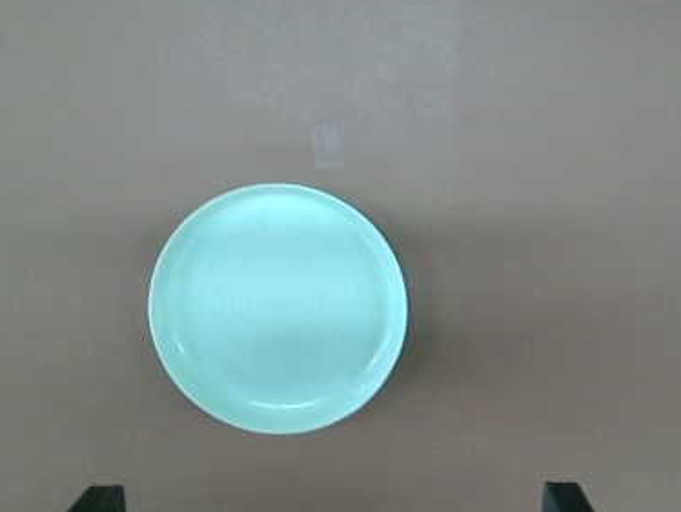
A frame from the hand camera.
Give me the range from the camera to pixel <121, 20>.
493 mm.

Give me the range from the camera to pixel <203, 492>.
553 mm.

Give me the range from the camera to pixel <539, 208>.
507 mm.

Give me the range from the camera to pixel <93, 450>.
550 mm.

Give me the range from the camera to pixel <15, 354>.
538 mm.

